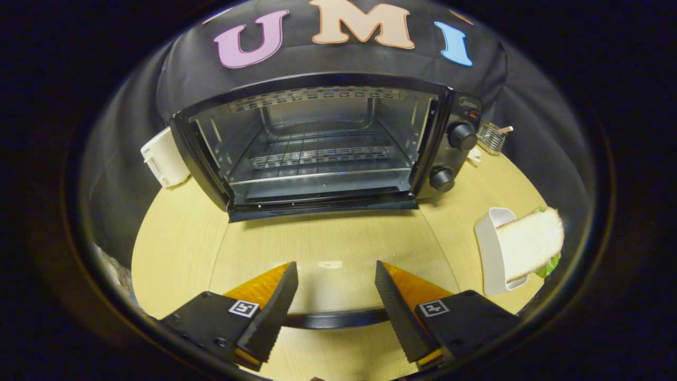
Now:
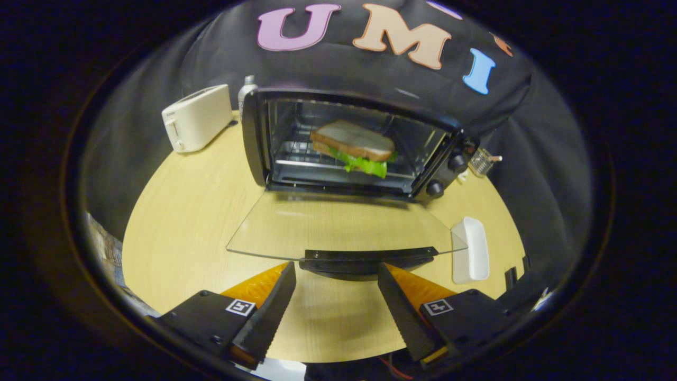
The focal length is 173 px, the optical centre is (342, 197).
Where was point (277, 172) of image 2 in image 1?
[242, 194]
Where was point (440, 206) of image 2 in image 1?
[455, 200]
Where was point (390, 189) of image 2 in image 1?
[383, 190]
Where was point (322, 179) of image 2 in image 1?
[295, 193]
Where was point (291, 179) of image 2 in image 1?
[256, 200]
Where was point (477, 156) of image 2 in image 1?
[485, 131]
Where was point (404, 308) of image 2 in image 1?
on the gripper
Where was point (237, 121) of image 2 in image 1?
hidden
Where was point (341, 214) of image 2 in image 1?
[323, 233]
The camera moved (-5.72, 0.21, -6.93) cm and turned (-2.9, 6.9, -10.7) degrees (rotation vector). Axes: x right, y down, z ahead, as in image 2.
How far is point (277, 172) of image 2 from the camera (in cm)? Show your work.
Same point in image 1: (242, 194)
Lens distortion: too large to triangulate
Estimated depth ≈ 26.3 cm
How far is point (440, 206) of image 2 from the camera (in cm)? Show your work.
Same point in image 1: (455, 200)
Lens distortion: too large to triangulate
Estimated depth ≈ 34.7 cm
